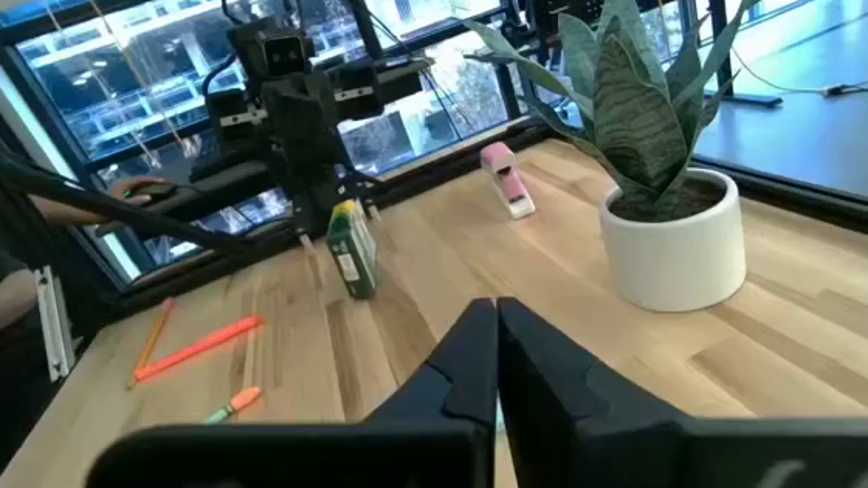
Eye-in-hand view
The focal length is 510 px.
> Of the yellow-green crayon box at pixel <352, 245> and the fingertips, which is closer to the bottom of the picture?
the fingertips
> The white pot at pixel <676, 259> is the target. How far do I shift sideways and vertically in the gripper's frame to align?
right by 5.6 inches, then down by 3.2 inches
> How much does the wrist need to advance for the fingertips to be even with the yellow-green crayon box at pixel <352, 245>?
14.8 inches
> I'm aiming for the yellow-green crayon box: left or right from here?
left
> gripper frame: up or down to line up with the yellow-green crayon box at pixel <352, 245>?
down
